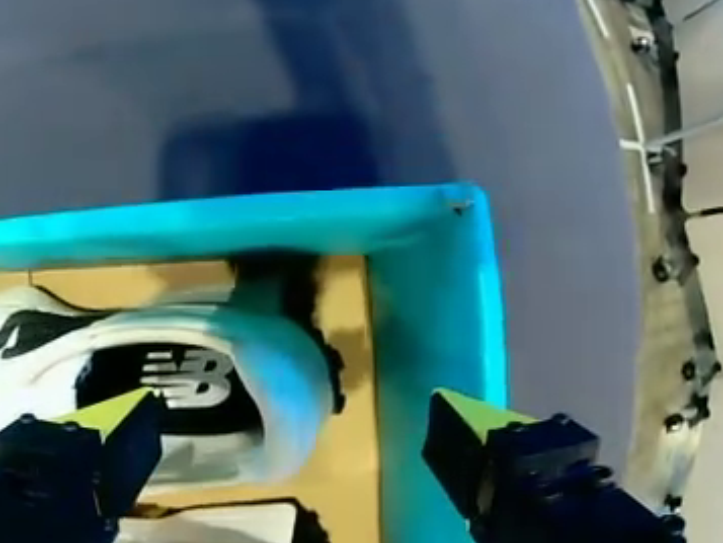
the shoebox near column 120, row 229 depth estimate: 10.1 centimetres
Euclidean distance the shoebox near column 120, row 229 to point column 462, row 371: 11.3 centimetres
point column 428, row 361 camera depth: 16.7 centimetres
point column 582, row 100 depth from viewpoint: 30.0 centimetres
